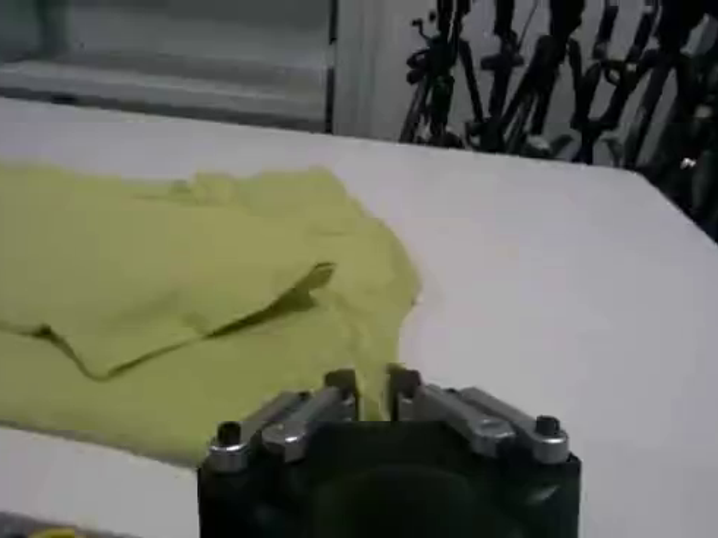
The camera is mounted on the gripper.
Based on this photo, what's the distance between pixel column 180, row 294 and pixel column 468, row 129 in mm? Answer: 1067 millimetres
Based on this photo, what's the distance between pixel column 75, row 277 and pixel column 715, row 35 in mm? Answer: 1299 millimetres
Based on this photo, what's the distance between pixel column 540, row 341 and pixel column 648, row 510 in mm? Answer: 125 millimetres
